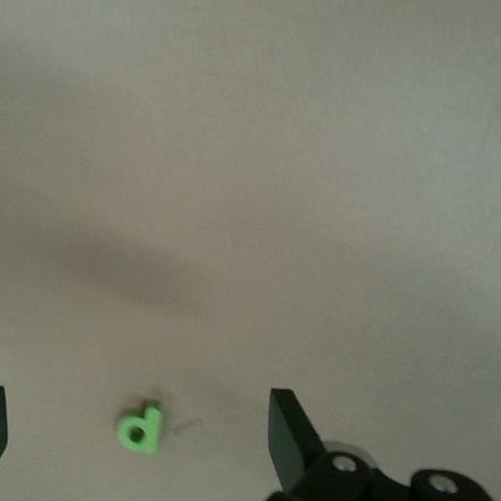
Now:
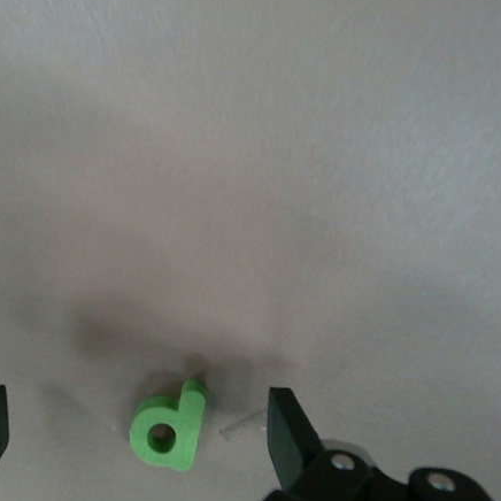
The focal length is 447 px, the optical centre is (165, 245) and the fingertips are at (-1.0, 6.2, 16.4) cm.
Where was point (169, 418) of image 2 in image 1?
[140, 424]
